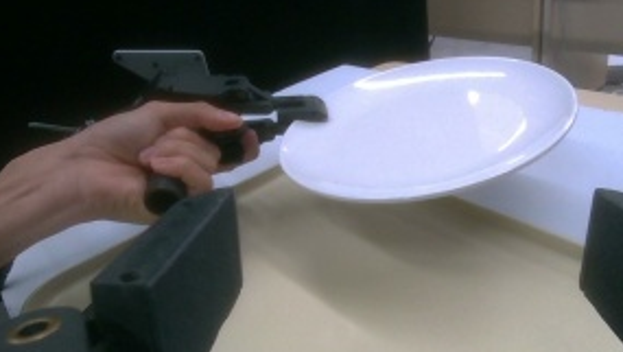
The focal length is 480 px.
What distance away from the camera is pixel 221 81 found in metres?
0.364

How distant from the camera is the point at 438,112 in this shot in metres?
0.364

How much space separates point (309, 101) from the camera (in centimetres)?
38.0

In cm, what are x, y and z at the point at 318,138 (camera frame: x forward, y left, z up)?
(37.1, -0.6, 2.9)

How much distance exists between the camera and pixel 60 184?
0.301 m

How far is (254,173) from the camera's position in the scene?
0.460 metres

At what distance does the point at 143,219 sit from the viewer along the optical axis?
0.321m

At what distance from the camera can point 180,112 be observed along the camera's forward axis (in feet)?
1.106

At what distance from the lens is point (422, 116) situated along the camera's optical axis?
1.191 ft

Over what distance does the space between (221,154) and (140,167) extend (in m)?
0.059

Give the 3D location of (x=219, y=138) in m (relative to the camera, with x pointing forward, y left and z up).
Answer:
(0.357, 0.066, 0.027)

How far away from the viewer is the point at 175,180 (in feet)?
1.034

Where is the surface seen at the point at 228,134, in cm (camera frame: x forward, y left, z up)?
(35.9, 6.0, 3.0)
